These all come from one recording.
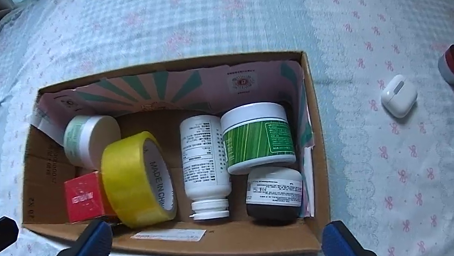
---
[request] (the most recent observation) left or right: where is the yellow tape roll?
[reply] Left.
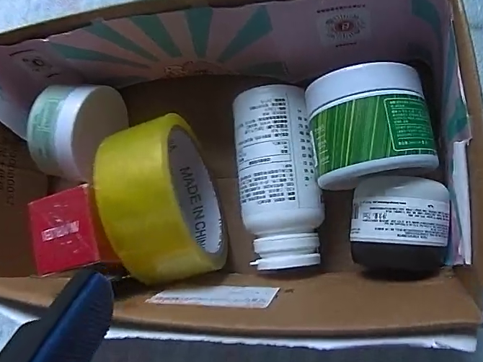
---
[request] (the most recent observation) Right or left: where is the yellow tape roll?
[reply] Left.
